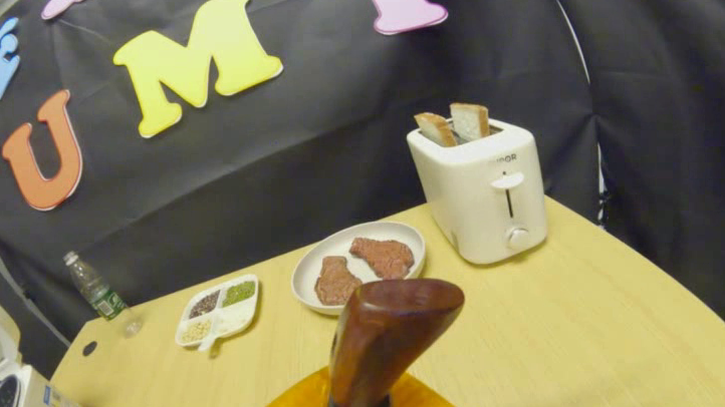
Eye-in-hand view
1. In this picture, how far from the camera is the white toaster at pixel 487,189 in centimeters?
Close to 32.5 cm.
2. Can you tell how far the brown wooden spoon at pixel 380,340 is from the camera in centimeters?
Maybe 7.3 cm.
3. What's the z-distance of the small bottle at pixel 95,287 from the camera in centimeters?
It's 44.5 cm away.
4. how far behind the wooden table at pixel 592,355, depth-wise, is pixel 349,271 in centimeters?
Approximately 26.1 cm.
